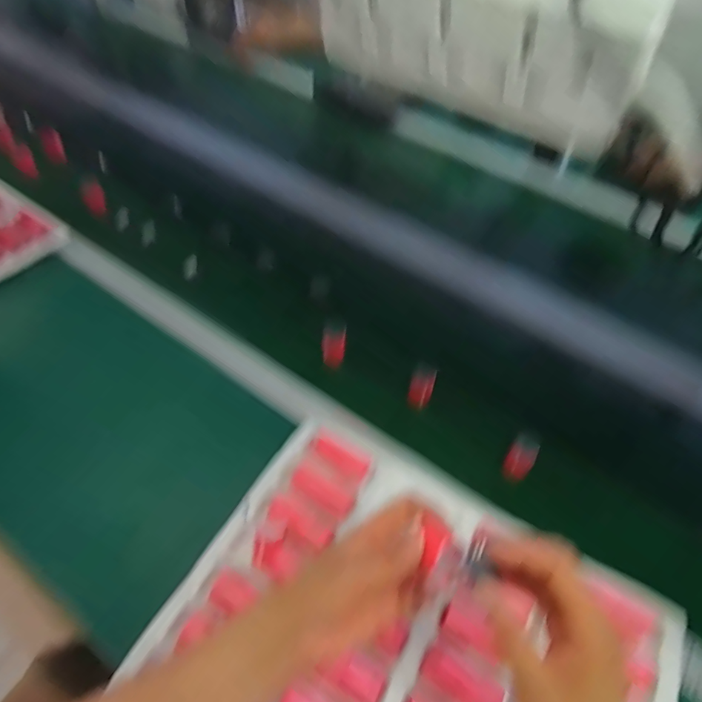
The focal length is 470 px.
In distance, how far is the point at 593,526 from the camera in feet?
2.423

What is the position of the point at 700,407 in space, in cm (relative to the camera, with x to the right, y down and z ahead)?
(55.1, 8.9, 71.2)

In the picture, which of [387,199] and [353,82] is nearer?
[353,82]

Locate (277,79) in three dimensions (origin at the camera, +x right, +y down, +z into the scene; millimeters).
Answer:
(-187, -706, 1257)

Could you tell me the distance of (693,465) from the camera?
67.8 cm

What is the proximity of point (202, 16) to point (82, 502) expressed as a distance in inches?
54.08

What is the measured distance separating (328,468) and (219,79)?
4.854ft

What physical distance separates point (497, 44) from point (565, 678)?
32.9 cm

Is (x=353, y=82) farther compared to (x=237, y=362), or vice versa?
(x=353, y=82)

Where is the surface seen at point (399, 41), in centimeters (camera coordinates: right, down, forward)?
(2.5, -15.6, 24.0)

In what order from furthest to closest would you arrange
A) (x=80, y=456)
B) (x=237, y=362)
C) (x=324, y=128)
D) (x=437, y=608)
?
(x=324, y=128), (x=237, y=362), (x=80, y=456), (x=437, y=608)

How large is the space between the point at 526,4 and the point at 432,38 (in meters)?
0.049

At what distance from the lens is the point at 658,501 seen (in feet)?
2.259

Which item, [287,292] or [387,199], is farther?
[387,199]

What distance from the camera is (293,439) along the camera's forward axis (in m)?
0.568

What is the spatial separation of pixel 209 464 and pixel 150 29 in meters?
1.340

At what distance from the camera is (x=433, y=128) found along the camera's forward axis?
1.087 m

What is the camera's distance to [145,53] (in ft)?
4.997

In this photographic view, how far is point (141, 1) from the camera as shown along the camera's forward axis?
142.0 cm

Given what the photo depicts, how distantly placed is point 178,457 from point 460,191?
993 mm

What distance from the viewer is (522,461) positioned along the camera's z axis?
0.571 meters

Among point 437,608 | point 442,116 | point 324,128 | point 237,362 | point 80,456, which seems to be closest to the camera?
point 437,608

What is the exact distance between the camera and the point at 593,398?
0.837 m
